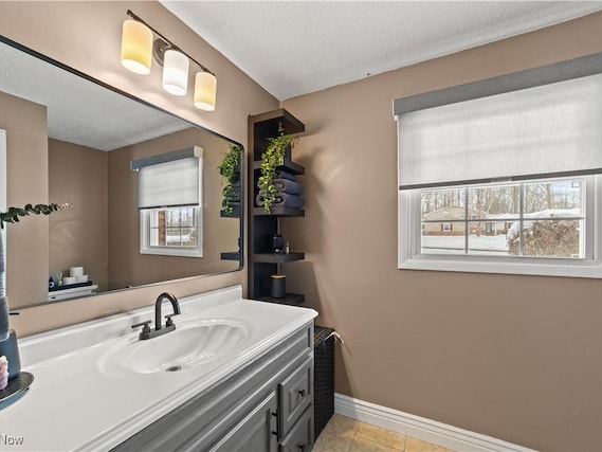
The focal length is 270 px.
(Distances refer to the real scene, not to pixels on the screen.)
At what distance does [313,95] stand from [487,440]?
2.42 m

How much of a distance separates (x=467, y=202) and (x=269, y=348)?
1441 mm

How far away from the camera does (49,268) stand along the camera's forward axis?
95 cm

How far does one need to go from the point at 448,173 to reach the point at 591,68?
74cm

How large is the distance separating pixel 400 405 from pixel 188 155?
198cm

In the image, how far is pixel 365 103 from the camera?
186cm

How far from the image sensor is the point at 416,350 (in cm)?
169

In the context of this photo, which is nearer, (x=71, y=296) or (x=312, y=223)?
(x=71, y=296)

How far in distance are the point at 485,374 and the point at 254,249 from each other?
1561mm

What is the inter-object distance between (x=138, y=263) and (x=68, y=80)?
0.74 meters

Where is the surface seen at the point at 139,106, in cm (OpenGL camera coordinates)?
(-72, 53, -122)

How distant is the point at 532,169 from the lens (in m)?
1.41

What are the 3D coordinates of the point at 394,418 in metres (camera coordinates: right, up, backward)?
(0.59, -1.23, -1.74)

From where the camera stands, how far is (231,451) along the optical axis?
909 mm

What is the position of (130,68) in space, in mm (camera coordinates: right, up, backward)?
(-680, 629, -1094)

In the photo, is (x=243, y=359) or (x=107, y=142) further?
(x=107, y=142)

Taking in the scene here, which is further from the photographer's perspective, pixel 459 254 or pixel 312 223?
pixel 312 223

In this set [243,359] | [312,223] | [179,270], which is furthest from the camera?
[312,223]

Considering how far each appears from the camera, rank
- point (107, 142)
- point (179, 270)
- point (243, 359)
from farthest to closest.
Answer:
point (179, 270)
point (107, 142)
point (243, 359)

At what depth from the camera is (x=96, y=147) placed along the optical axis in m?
1.09

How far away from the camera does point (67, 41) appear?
3.25 feet

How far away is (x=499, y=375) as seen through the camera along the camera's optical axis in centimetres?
150

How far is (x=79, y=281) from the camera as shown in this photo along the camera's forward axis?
3.39ft
